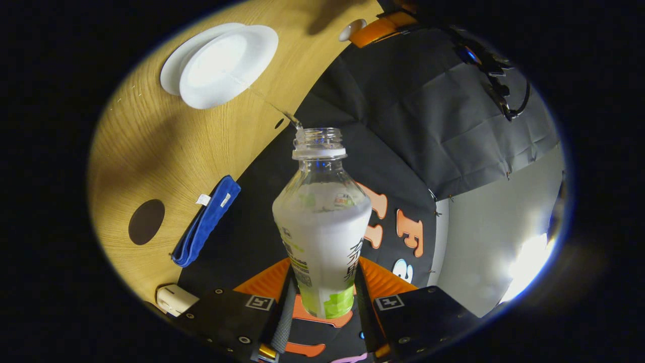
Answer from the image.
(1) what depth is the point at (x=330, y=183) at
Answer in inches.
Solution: roughly 3.4 inches
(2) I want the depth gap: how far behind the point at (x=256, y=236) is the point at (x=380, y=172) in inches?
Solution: roughly 12.6 inches
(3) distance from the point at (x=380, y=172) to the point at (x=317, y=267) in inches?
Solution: roughly 30.5 inches
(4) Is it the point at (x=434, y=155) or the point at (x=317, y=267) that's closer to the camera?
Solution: the point at (x=317, y=267)
